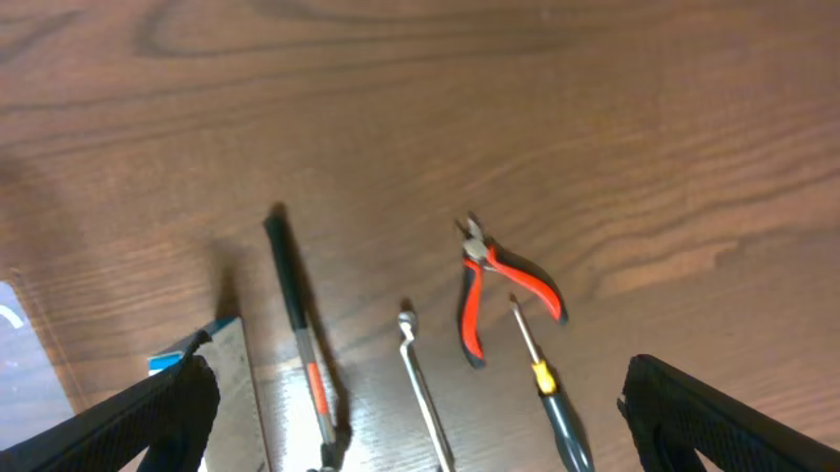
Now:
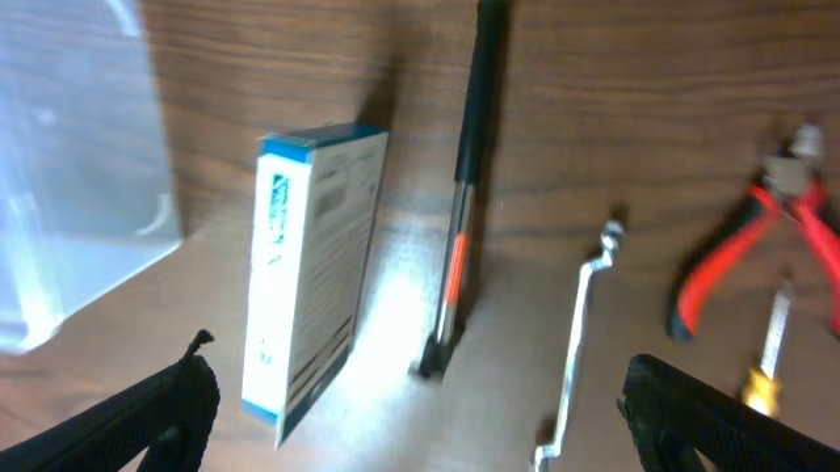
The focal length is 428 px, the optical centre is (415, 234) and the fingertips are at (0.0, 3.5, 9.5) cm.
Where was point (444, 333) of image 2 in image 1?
[329, 438]
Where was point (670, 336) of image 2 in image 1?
[474, 367]
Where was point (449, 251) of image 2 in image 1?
[308, 378]
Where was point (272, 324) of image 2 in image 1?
out of view
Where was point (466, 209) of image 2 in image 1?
[307, 345]
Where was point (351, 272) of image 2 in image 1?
[247, 426]
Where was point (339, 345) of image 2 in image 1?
out of view
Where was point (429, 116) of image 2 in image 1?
[263, 295]
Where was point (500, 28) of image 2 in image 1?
[283, 230]
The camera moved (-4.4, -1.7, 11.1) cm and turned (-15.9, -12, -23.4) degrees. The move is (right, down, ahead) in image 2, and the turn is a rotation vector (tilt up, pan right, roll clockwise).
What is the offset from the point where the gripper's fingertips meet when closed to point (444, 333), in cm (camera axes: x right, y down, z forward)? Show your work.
Same point in image 1: (329, 438)
Lens distortion: small
Without the rotation = (329, 438) rotated by (15.9, 12, 23.4) degrees = (378, 277)
Shift in x = 378 - 444 = -66 px
Pixels from centre = 378 - 415 = -37 px
Depth = (focal length * move right - pixels from centre * move ahead) / shift = (428 * (-4.4) - (-37) * 11.1) / (-66) = (-1883.2 - (-410.7)) / (-66) = -1472.5 / (-66) = 22.3 cm
Right of the camera = (x - centre x) * depth / focal length = (444 - 415) * 22.3 / 428 = 1.5 cm
Down from the camera = (y - centre y) * depth / focal length = (333 - 234) * 22.3 / 428 = 5.2 cm
From the fingertips = (right, down, depth) - fingertips = (1.5, 5.2, 22.3) - (0.0, 3.5, 9.5) = (1.5, 1.7, 12.8) cm
Between the fingers? no
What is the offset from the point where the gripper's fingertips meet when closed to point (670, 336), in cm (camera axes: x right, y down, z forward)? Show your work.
Same point in image 1: (474, 367)
Lens distortion: small
Without the rotation = (474, 367) rotated by (15.9, 12, 23.4) degrees = (527, 280)
Shift in x = 527 - 670 = -143 px
Pixels from centre = 527 - 415 = 112 px
Depth = (focal length * move right - pixels from centre * move ahead) / shift = (428 * (-4.4) - 112 * 11.1) / (-143) = (-1883.2 - 1243.2) / (-143) = -3126.4 / (-143) = 21.9 cm
Right of the camera ~ 13.2 cm
Down from the camera ~ 5.3 cm
From the fingertips = (right, down, depth) - fingertips = (13.2, 5.3, 21.9) - (0.0, 3.5, 9.5) = (13.2, 1.8, 12.4) cm
Between the fingers? no
